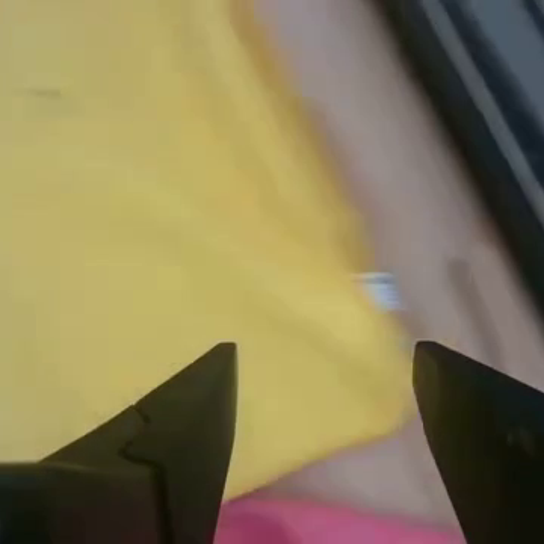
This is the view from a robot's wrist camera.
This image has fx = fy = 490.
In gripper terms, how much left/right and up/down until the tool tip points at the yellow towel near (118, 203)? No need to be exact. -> Left by 9 centimeters, then up by 1 centimeter
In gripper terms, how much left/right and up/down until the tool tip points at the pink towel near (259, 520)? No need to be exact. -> Left by 2 centimeters, then down by 12 centimeters
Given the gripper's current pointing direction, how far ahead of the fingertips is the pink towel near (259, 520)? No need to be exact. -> ~6 centimeters
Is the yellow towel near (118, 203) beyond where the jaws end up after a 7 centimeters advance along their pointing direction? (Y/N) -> Y
